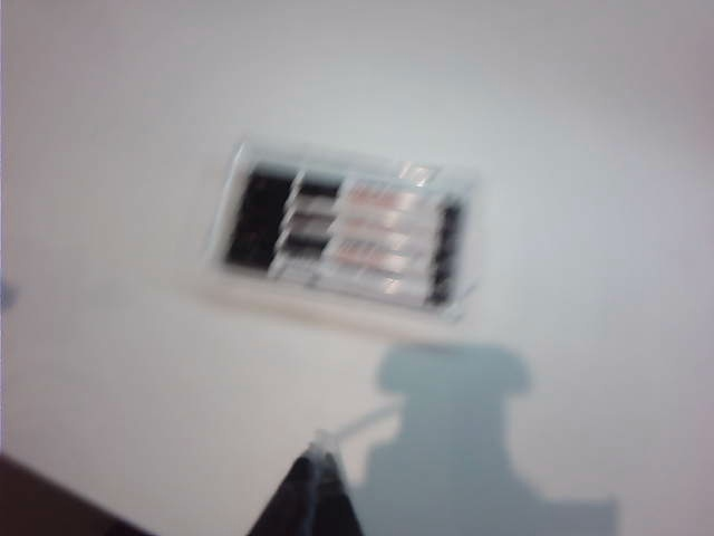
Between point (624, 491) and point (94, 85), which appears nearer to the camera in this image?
point (624, 491)

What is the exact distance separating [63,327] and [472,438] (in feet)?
0.931

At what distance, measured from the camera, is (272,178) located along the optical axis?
14.41 inches

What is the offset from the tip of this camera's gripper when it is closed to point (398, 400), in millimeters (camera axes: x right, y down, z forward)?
(31, 48, 226)

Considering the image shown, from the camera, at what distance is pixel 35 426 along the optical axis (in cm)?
33.1

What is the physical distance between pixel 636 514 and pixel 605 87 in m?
0.296

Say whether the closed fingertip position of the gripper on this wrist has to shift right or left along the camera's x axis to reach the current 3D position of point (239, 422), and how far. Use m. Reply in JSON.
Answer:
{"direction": "left", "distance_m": 0.070}

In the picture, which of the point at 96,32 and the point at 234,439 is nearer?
the point at 234,439

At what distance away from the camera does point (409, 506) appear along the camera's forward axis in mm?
301

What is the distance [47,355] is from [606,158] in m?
0.415

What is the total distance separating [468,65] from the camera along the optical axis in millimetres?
404

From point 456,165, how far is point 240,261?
0.171m

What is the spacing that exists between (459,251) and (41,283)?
295 millimetres

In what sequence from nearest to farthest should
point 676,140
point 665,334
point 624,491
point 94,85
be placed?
point 624,491 → point 665,334 → point 676,140 → point 94,85

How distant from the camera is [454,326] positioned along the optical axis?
335 millimetres

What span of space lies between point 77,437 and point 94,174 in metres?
0.193

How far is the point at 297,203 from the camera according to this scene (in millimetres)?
356

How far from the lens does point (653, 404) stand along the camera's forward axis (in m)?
0.311

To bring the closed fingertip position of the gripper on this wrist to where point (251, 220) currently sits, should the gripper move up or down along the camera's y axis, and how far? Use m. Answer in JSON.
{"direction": "up", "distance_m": 0.069}

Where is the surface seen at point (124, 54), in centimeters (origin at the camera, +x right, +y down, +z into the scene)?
(-20.2, -17.9, 43.1)

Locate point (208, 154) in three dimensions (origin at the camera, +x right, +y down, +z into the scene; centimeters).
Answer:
(-12.0, -8.6, 39.2)

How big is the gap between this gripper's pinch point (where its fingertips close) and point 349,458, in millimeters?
231

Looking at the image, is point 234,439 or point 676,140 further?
point 676,140

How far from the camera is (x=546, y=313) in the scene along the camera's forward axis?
1.095ft

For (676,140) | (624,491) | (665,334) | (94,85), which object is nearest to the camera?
(624,491)

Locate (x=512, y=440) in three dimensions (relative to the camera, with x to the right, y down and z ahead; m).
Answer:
(0.091, 0.106, 0.309)

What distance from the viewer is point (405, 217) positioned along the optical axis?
34.4 centimetres
